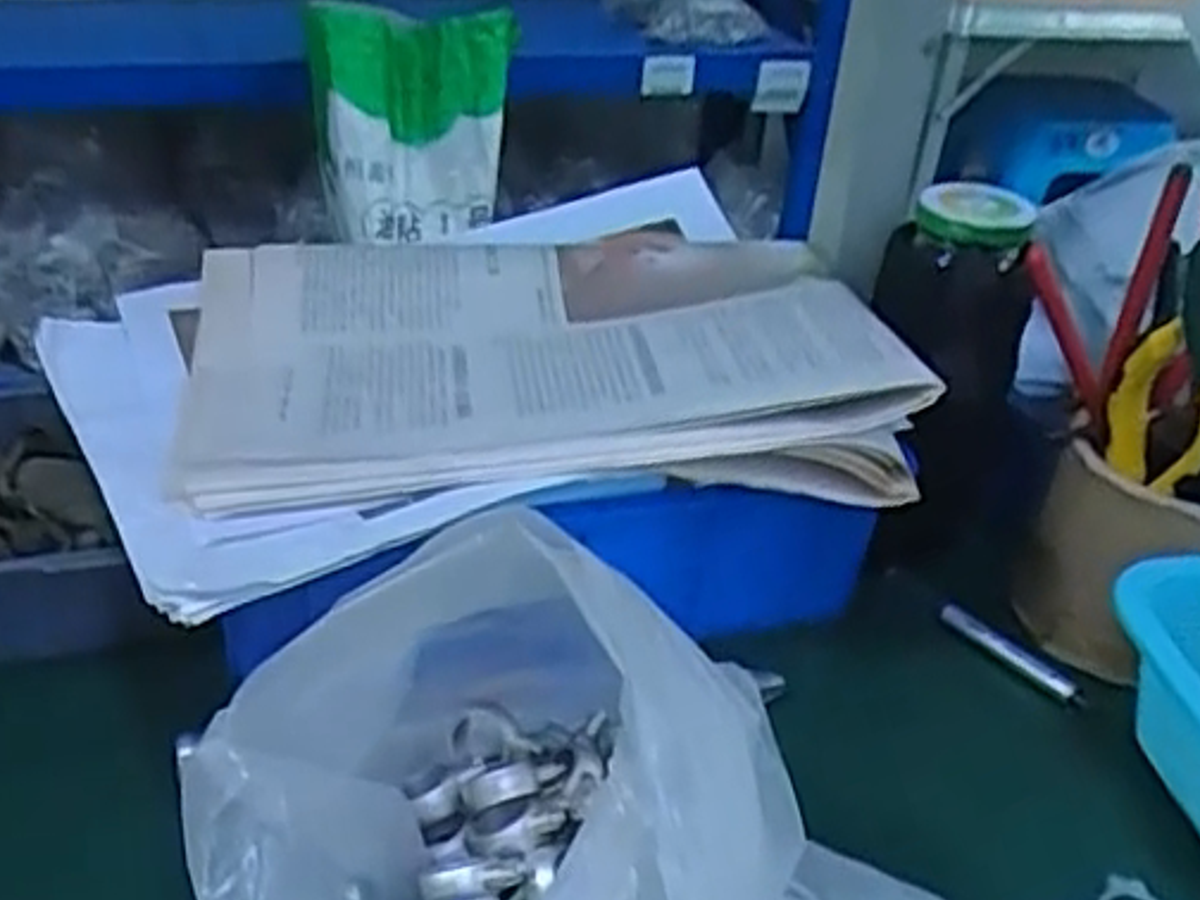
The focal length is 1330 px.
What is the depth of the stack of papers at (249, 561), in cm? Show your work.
Opposite edges: (71, 432), (734, 238)
Physical size ≈ 29.3 cm
Size in the image = √((734 − 71)² + (432 − 238)²) = 691 px
Depth = focal length × physical size ÷ size in the image = 1330 × 29.3 ÷ 691 = 56.4 cm
